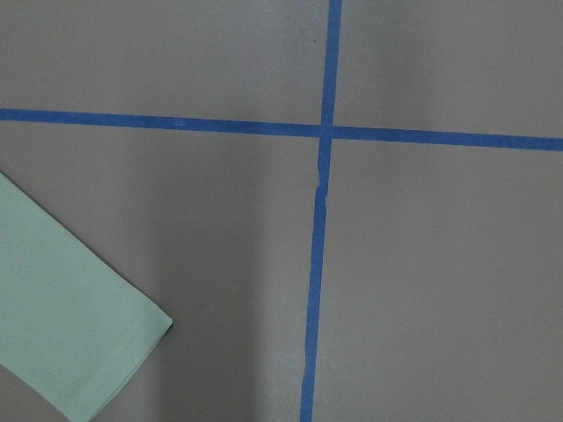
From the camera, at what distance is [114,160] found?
341 millimetres

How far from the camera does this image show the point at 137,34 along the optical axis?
1.101 ft

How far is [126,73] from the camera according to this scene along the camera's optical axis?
1.107ft

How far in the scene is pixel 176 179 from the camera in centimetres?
33.9

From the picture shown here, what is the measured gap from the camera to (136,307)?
343mm

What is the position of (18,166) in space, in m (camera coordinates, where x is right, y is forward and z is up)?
(-0.224, 0.344, 0.037)

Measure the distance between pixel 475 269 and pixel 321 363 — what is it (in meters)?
0.15

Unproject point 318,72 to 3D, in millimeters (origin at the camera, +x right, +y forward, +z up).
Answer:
(29, 330, 111)

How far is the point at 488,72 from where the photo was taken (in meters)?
0.32

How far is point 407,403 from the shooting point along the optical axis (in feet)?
1.11

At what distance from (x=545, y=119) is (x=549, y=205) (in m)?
0.07

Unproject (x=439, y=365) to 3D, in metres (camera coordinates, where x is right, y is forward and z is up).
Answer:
(0.129, 0.335, -0.128)

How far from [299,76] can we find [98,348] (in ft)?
0.94

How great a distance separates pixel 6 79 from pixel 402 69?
0.33m

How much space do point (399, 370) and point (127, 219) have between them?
25.9 cm

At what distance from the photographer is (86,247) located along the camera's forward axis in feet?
1.13

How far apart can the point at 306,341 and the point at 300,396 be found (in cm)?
4.8

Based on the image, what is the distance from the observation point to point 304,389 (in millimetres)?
341
